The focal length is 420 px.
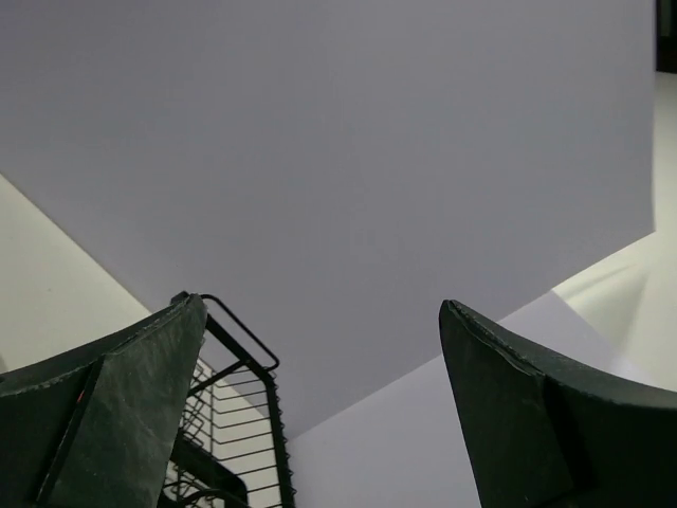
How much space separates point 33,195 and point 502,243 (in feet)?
3.297

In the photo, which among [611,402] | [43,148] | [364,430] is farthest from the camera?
[364,430]

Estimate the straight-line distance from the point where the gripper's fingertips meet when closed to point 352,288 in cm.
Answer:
84.5

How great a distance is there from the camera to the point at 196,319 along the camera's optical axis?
14.3 centimetres

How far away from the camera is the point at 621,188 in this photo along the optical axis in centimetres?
104.1

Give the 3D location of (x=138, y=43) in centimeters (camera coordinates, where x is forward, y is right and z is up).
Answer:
(65.3, -31.7, 33.9)

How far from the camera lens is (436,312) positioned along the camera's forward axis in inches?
43.18

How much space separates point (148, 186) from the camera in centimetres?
76.3

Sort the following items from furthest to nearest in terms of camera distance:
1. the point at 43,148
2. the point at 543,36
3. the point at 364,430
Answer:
the point at 364,430 > the point at 543,36 > the point at 43,148

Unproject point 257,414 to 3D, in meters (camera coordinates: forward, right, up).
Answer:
(1.103, -0.212, -0.421)

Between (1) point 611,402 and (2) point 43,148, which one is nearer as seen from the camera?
(1) point 611,402

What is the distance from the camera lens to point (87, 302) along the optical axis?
0.719m

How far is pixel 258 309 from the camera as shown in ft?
3.142

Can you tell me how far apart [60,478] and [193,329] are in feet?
0.219

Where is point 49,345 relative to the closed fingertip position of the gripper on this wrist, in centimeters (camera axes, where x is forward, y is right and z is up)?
(44.3, -41.1, -11.1)

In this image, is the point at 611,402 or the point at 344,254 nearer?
the point at 611,402

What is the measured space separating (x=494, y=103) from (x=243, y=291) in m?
0.665

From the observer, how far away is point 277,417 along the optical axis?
558 millimetres

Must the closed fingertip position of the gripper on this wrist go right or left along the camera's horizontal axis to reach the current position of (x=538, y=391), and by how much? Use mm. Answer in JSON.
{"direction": "right", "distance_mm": 43}

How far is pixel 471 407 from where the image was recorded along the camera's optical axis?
115 mm

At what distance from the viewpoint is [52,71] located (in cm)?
64.4

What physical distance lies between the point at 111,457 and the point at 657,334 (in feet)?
3.942

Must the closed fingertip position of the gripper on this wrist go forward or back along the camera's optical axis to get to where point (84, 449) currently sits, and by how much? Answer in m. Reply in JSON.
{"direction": "back", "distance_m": 0.070}

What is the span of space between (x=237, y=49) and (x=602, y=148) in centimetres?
84.5

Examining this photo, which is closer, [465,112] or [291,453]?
[465,112]

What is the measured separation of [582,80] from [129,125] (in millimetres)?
903

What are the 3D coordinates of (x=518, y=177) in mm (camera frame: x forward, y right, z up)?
(949, 419, 183)
